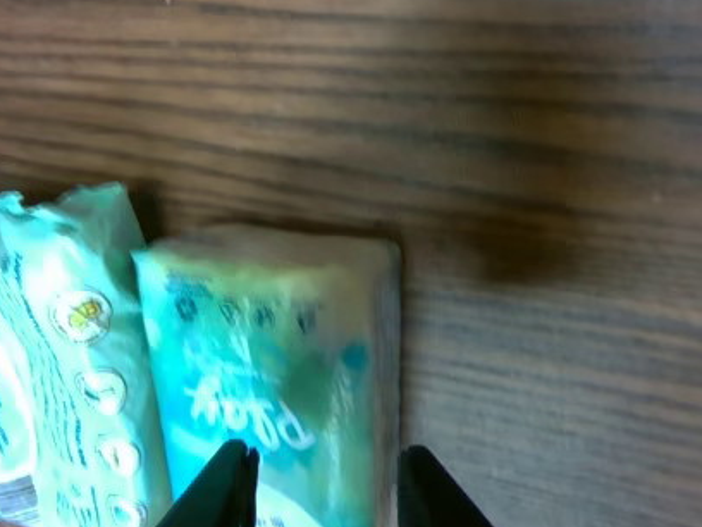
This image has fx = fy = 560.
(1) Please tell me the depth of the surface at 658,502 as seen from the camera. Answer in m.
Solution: 0.125 metres.
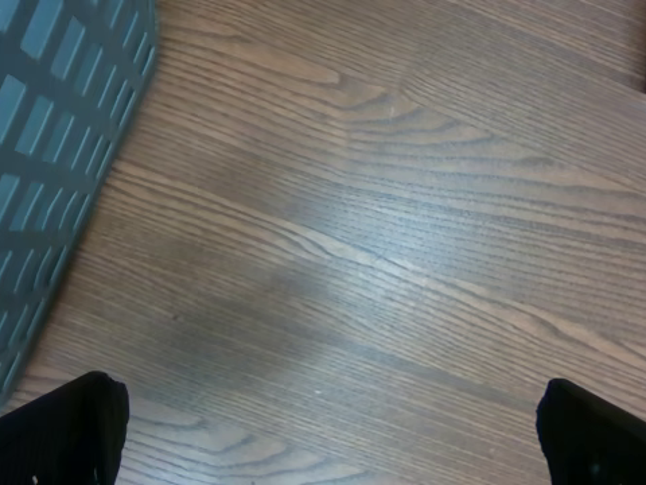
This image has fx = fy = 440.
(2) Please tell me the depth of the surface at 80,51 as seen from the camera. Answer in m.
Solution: 0.201 metres.
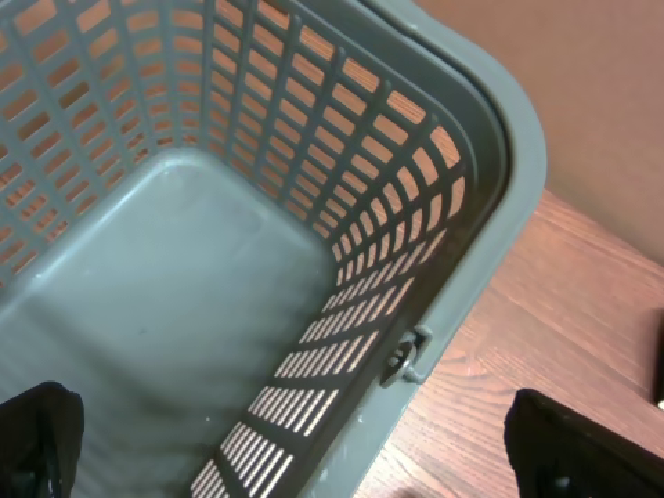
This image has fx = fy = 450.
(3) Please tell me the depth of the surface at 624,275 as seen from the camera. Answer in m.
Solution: 0.586 metres.
